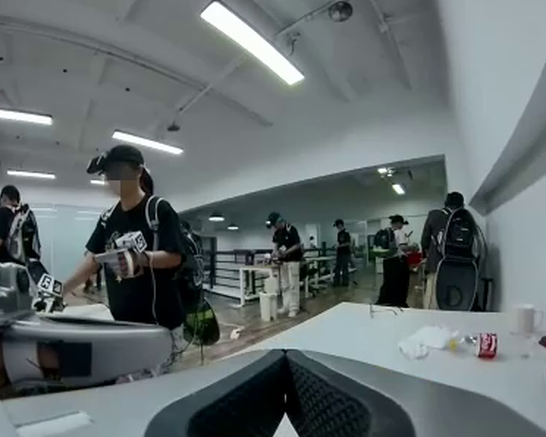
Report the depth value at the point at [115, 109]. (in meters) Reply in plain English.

Estimated at 3.28 m.

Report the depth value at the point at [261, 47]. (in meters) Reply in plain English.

Estimated at 1.73 m.

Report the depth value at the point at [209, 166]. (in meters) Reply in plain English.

Estimated at 5.05 m.

